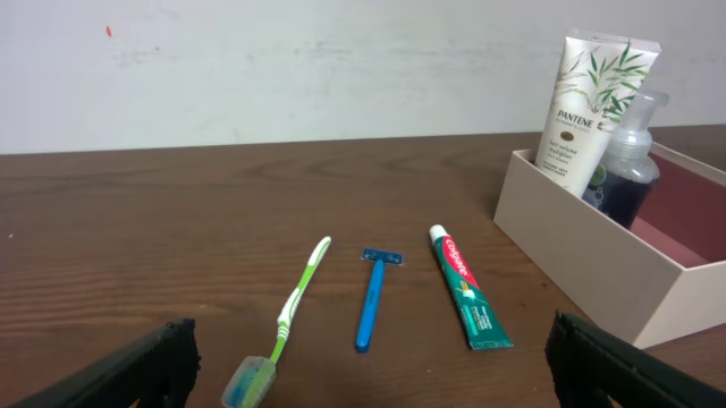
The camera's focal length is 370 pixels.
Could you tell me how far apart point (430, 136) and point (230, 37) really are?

approximately 351 millimeters

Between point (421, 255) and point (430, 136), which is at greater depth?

point (430, 136)

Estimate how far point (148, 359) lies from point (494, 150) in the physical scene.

approximately 608 millimeters

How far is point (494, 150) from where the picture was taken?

approximately 613 millimeters

